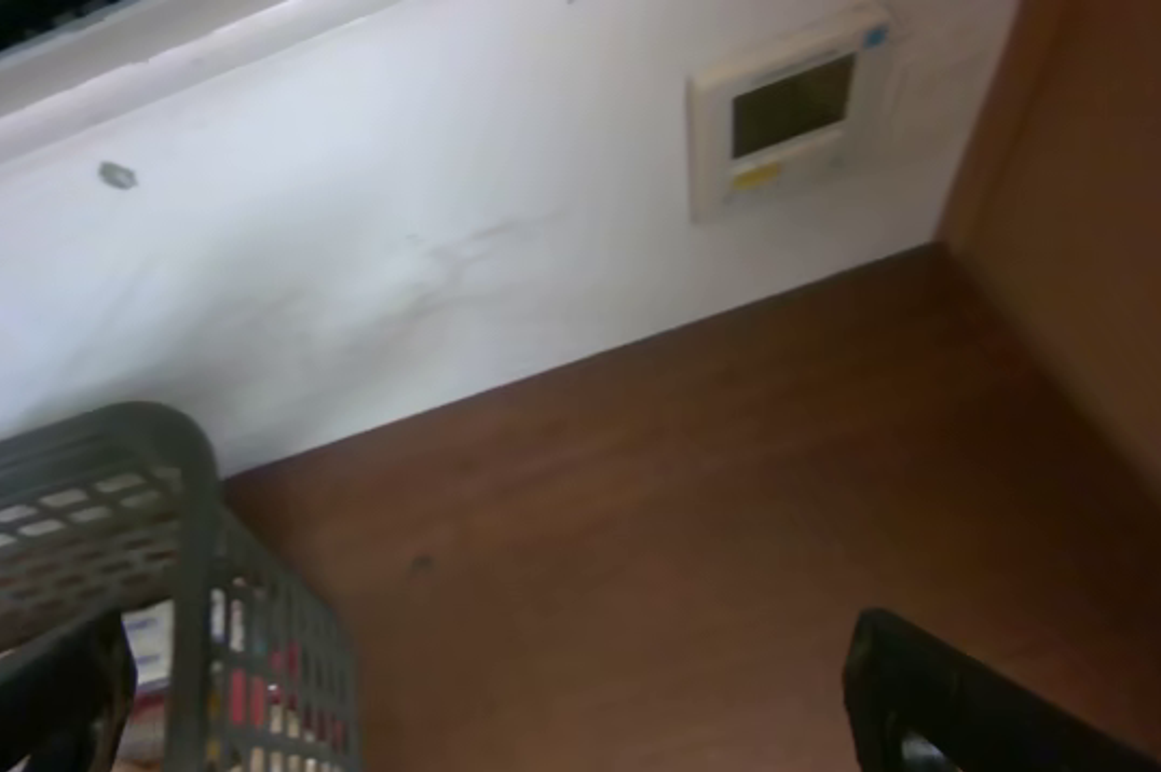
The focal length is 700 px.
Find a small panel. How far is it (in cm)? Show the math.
Pixel: (782, 104)
Opposite edges: (691, 154), (889, 74)
Apparent size = sqrt((889 - 691)^2 + (154 - 74)^2) = 214 px
True size ≈ 13.3 cm
Distance = focal length * true size / apparent size = 700 * 13.3 / 214 = 43.5 cm
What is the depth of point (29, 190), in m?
0.398
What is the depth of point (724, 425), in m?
0.587
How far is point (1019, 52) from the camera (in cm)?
45.1
